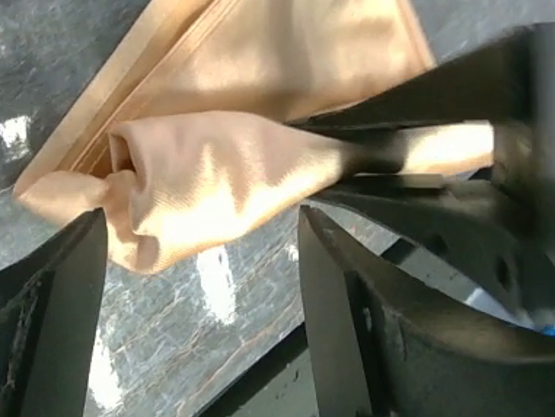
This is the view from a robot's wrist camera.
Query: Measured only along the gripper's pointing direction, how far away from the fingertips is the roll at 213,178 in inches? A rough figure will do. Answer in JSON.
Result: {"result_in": 1}
